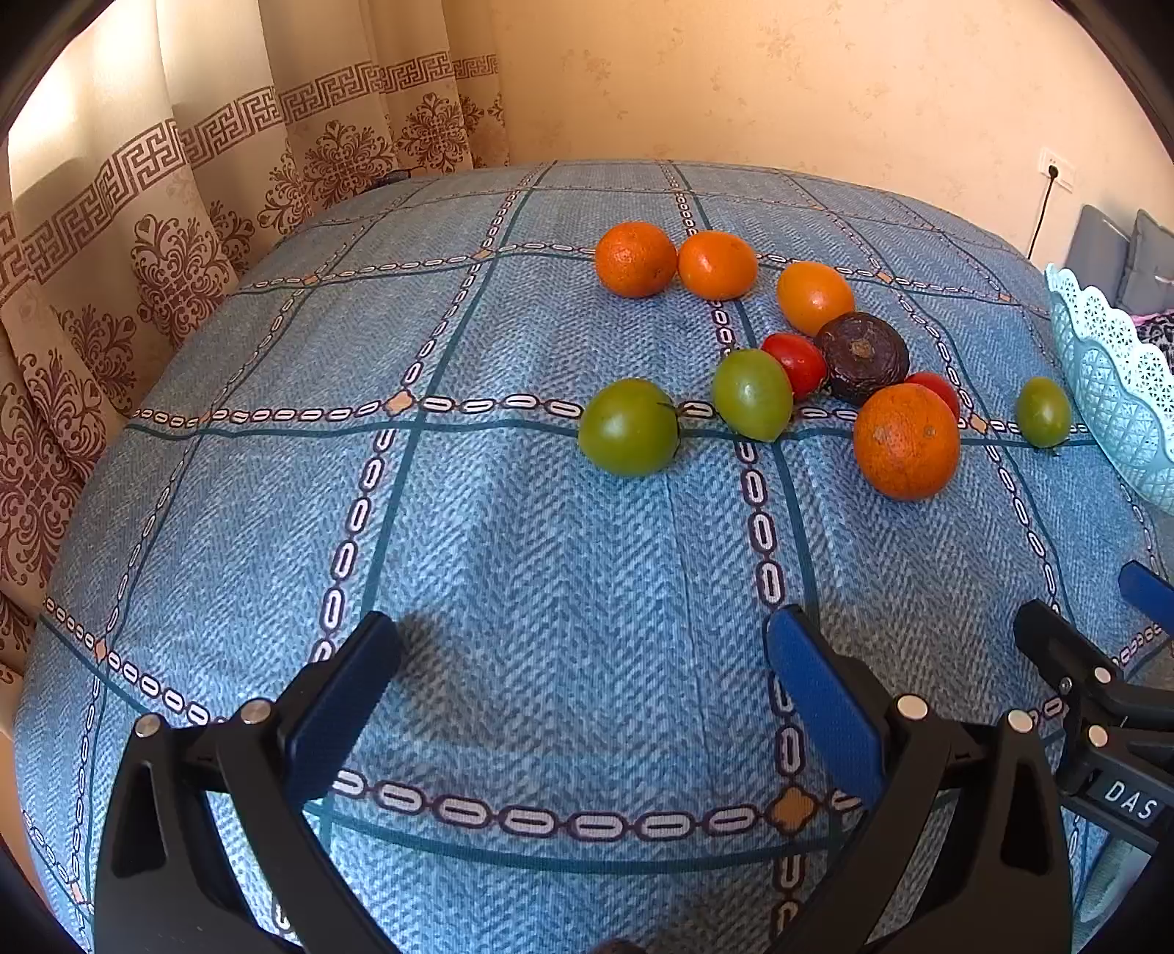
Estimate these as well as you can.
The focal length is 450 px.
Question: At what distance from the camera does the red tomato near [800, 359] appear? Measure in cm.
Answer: Roughly 14.3 cm.

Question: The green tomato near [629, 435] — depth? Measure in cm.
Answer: 12.3 cm, roughly.

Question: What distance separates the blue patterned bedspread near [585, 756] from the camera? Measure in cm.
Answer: Its depth is about 9.2 cm.

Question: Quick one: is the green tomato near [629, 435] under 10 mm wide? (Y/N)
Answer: N

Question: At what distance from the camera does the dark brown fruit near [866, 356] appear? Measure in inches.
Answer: 5.6 in or so.

